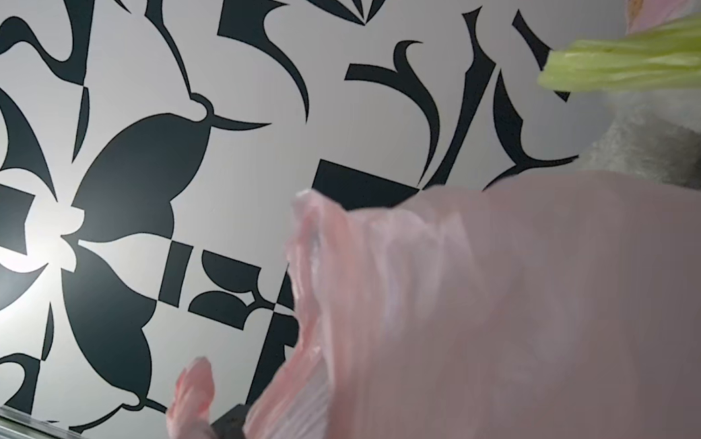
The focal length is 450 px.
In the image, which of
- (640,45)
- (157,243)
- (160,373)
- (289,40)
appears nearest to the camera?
(640,45)

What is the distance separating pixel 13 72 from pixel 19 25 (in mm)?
60

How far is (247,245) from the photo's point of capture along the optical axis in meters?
0.631

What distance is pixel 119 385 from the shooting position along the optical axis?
2.214ft

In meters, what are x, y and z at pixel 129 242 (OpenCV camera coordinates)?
(-0.322, 0.033, 0.607)

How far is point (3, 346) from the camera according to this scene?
632 millimetres

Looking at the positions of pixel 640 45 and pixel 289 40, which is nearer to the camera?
pixel 640 45

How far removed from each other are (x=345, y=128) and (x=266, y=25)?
0.158 m

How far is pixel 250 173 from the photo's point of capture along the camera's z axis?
23.65 inches

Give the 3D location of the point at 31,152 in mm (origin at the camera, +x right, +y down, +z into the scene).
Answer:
(-451, -88, 550)

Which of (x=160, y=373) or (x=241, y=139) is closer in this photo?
(x=241, y=139)

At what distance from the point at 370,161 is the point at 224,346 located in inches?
13.23

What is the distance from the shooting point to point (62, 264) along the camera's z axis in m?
0.603

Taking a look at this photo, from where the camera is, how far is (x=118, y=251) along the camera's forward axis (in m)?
0.609

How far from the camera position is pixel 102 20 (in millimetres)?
513

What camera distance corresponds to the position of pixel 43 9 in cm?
49.9

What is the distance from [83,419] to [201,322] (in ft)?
0.907

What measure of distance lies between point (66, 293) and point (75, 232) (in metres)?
0.096

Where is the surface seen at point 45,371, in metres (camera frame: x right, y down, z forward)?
(-0.494, 0.236, 0.653)

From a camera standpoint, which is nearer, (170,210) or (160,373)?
(170,210)

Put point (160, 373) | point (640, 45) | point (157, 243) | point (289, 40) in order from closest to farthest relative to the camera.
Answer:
point (640, 45) < point (289, 40) < point (157, 243) < point (160, 373)

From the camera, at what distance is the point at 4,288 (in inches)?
23.77

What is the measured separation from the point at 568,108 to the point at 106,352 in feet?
2.336
